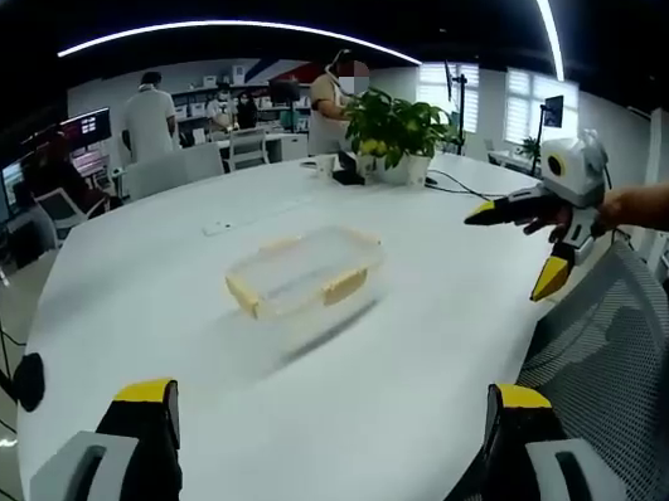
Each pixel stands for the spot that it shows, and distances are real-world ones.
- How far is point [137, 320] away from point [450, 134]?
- 927 millimetres
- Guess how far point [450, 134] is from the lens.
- 748 millimetres
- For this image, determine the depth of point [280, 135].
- 3288 millimetres
